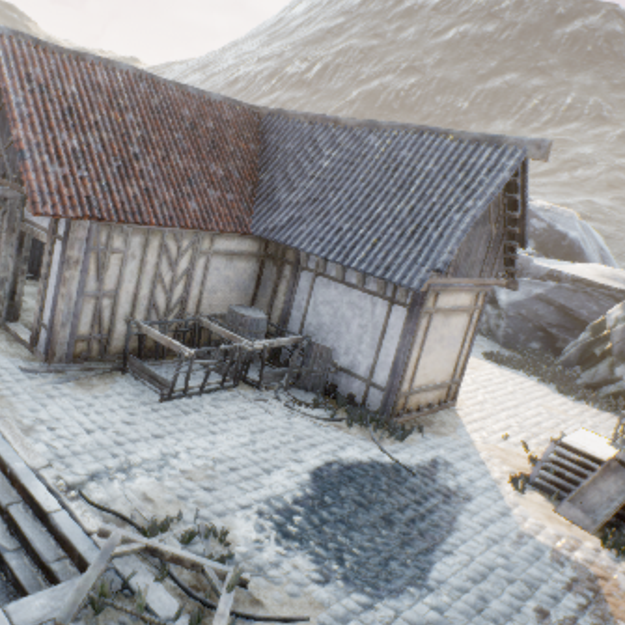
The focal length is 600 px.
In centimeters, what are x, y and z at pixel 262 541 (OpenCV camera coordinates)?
(-69, 286, 779)

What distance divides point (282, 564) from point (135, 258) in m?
6.44

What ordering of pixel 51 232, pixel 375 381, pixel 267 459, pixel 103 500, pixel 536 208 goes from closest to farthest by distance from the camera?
pixel 103 500, pixel 267 459, pixel 51 232, pixel 375 381, pixel 536 208

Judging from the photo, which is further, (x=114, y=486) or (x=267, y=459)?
(x=267, y=459)

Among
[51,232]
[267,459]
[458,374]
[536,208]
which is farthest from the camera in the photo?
[536,208]

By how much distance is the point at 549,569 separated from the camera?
9.30 meters

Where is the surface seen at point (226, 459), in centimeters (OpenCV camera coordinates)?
(-139, 228, 946)

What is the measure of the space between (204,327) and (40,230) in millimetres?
4115

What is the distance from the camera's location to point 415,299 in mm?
12220

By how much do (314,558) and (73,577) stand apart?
116 inches

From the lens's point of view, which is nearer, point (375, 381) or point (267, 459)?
point (267, 459)

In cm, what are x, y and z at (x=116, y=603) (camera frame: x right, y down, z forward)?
(-194, 282, 584)

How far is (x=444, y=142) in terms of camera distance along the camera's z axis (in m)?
13.3

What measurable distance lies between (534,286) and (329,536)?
17557 millimetres

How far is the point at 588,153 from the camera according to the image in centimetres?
7594

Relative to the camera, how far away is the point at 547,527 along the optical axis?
34.6ft

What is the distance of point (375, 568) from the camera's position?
8.04 metres

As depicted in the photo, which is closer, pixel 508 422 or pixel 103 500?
pixel 103 500

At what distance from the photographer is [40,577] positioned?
21.2ft

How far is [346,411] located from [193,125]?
7402 mm

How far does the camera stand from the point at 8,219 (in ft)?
36.6

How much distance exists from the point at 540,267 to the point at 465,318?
38.7ft

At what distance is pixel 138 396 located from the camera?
10.7 meters
